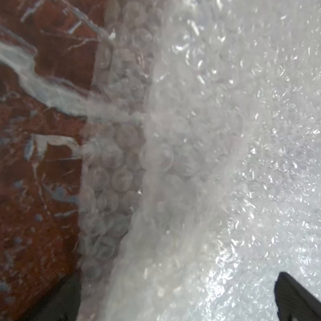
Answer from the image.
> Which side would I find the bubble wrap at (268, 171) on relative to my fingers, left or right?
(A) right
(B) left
(A) right
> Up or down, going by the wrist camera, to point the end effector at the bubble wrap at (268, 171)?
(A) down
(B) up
(B) up
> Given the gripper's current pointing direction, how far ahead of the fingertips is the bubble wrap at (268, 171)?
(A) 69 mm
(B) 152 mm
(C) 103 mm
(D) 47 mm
(A) 69 mm
